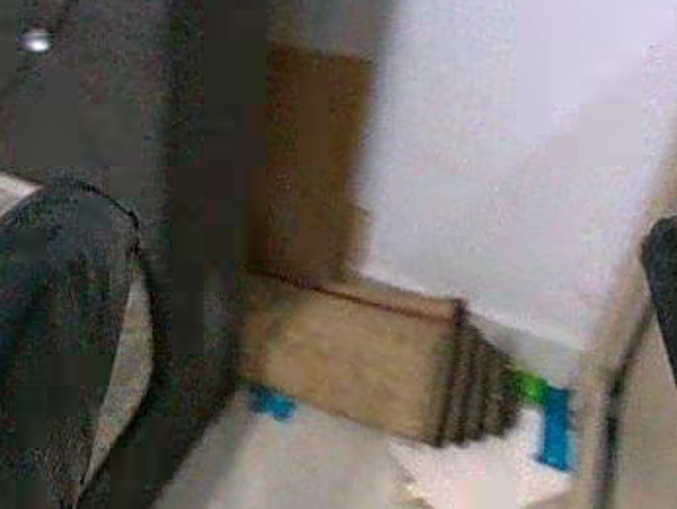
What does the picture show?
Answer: A blurry, tilted view of a brown, box-like object with a ridged end beside a white surface, with dark shapes at the left and small blue and green items nearby.
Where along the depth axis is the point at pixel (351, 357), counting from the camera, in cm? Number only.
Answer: 104.1
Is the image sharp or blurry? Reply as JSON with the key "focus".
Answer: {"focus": "blurry"}
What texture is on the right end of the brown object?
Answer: Dark, stepped ridges
